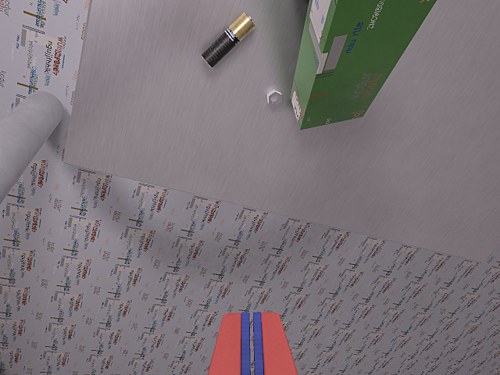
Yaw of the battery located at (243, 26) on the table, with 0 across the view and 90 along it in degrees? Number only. 40
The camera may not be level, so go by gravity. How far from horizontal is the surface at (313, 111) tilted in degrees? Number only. 41
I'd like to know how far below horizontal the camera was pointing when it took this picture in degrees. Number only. 56
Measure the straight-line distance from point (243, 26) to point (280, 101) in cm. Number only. 7.7
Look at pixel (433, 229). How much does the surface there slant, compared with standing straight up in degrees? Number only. 90
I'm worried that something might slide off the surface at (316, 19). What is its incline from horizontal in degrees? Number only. 90
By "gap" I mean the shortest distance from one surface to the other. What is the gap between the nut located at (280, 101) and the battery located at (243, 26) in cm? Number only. 5.5
